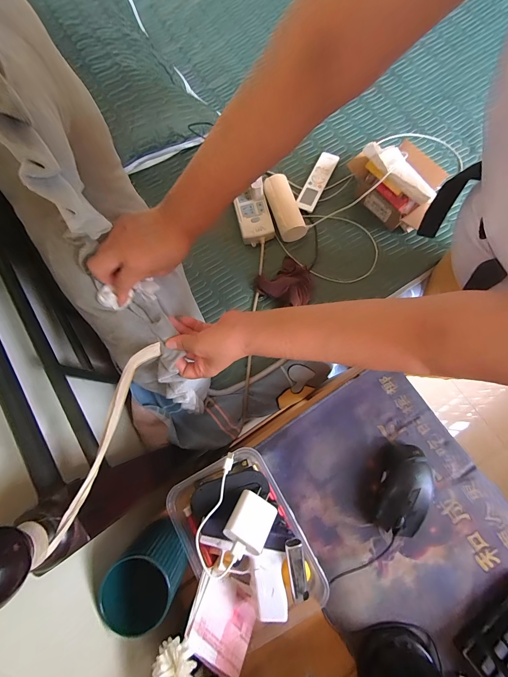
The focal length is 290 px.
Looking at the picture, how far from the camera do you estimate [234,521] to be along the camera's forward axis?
331 millimetres

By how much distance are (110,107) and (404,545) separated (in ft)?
3.391

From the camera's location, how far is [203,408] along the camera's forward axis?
0.597 meters

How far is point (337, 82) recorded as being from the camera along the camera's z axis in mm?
253

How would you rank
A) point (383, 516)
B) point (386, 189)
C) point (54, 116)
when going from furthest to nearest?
point (386, 189), point (383, 516), point (54, 116)

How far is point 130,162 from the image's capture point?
734 millimetres

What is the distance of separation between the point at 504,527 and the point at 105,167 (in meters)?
0.704

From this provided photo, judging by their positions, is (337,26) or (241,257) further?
(241,257)

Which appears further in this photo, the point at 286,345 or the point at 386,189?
the point at 386,189

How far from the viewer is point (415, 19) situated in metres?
0.211

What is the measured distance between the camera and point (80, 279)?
379 mm

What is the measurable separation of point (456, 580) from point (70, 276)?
2.136ft

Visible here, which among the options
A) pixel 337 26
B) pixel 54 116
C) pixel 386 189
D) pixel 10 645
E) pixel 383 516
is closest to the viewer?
pixel 337 26

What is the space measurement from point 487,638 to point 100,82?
121.9cm

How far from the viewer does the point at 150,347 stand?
38.8cm

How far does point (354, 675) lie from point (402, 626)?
8.9 centimetres

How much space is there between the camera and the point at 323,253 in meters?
0.707

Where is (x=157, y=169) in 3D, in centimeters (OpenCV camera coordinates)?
(-26.0, -45.5, 77.7)

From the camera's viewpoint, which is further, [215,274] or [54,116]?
[215,274]

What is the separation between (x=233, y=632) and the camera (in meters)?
0.341

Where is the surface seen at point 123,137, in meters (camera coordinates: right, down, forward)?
(-0.317, -0.489, 0.702)

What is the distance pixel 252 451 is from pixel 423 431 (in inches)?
10.16

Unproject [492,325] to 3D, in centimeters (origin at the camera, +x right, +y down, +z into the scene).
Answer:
(19.7, -1.0, 23.8)
